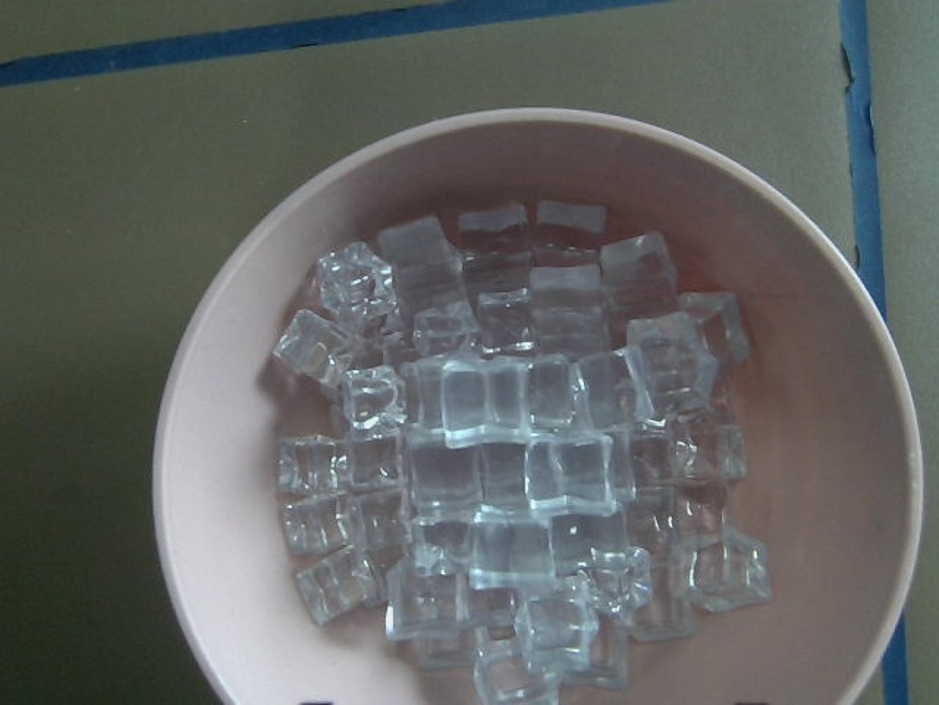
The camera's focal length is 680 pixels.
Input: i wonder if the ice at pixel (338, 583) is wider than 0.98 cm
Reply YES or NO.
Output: YES.
